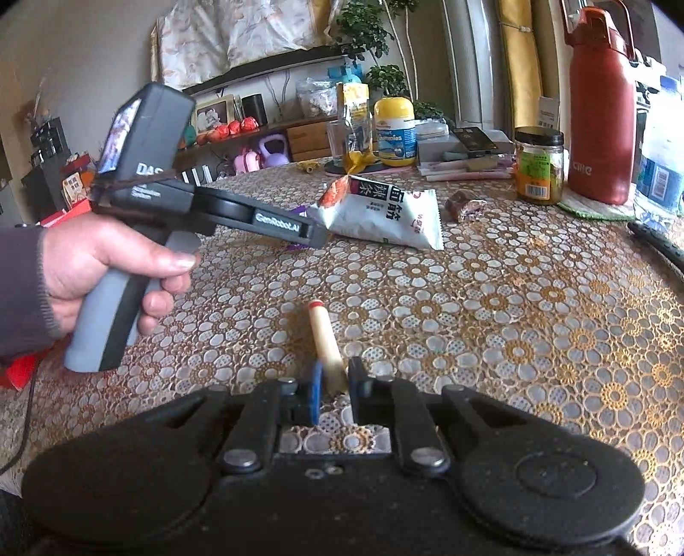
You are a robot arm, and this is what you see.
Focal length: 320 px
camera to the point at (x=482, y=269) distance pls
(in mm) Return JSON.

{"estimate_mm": 226}

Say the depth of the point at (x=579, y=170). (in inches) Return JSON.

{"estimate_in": 12}

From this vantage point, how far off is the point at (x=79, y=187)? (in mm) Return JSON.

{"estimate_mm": 1750}

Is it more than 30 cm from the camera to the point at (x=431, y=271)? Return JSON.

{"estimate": false}

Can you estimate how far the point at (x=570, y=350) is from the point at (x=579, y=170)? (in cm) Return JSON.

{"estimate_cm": 29}

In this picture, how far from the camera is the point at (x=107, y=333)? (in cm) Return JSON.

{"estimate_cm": 15}

